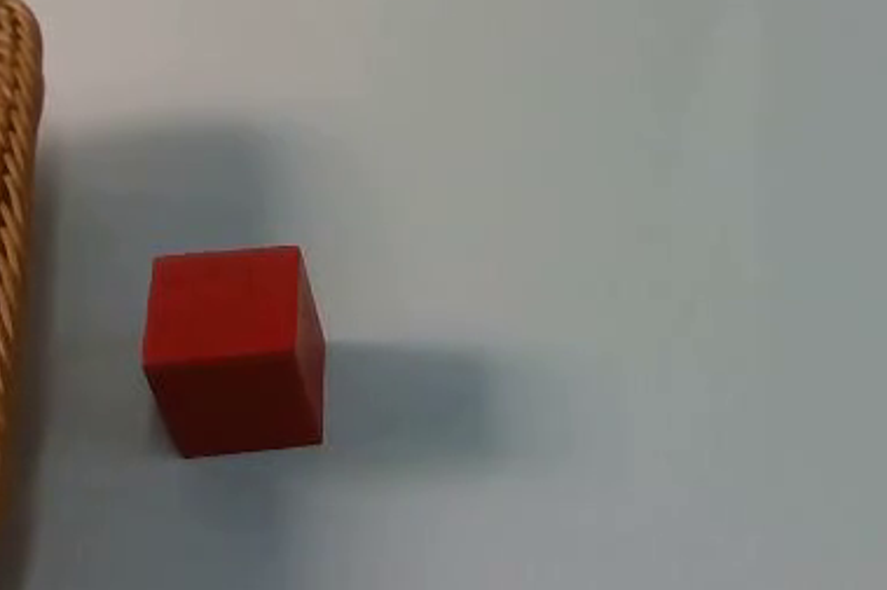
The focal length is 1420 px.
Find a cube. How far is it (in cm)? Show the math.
Position in the image: (235, 350)
Opposite edges: (225, 252), (242, 453)
Size in the image = sqrt((242 - 225)^2 + (453 - 252)^2) = 202 px
True size: about 6.9 cm
Distance from the camera = focal length * true size / size in the image = 1420 * 6.9 / 202 = 48.5 cm
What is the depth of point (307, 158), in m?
0.594
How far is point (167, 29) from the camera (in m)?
0.655
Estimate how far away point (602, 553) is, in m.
0.462
